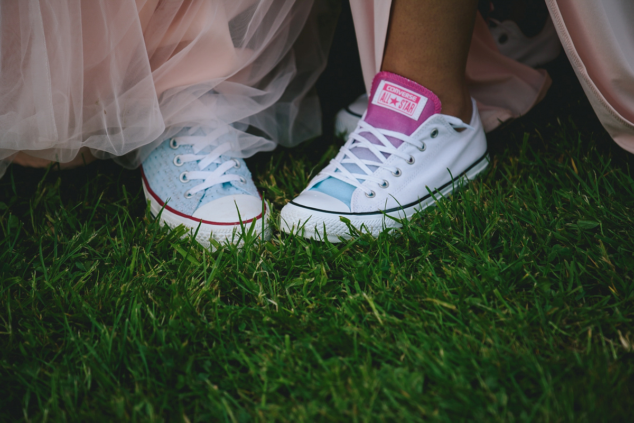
How far apart, point to point, are the light blue sneaker near <204, 187> and the rubber toe cap near <231, 209>? In cm, please.
5

